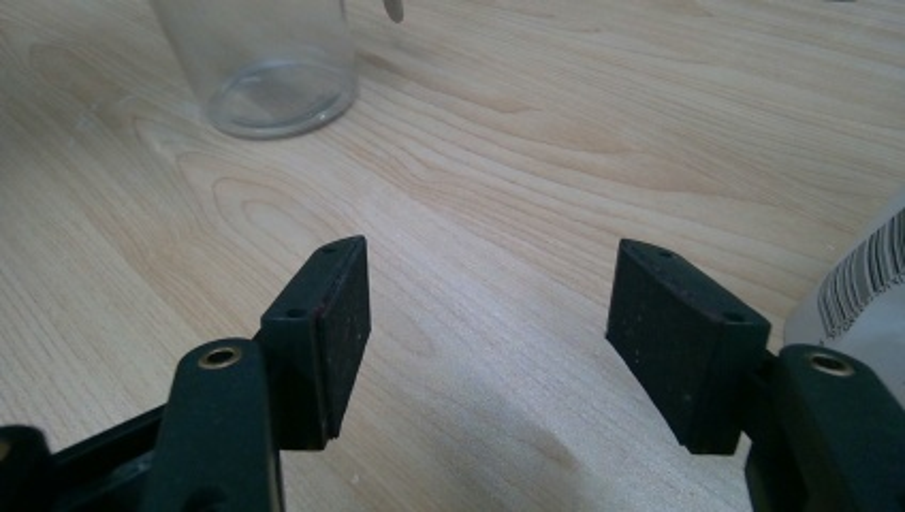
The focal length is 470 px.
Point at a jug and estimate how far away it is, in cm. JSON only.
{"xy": [265, 50], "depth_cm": 18.4}
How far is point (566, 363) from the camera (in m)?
0.139
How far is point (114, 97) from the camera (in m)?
0.241
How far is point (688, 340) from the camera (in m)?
0.075
